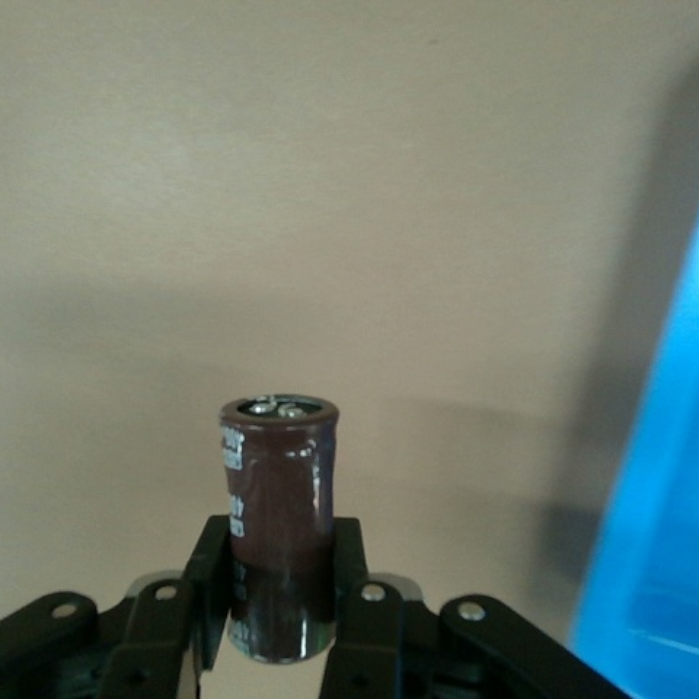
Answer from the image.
Prompt: Before I go further, how long is the dark brown cylindrical capacitor? (in centimeters)
Response: 6.4

Prompt: I need the width of the dark brown cylindrical capacitor. (in centimeters)
Response: 2.5

Prompt: Find the depth of the dark brown cylindrical capacitor. (in centimeters)
Response: 12.7

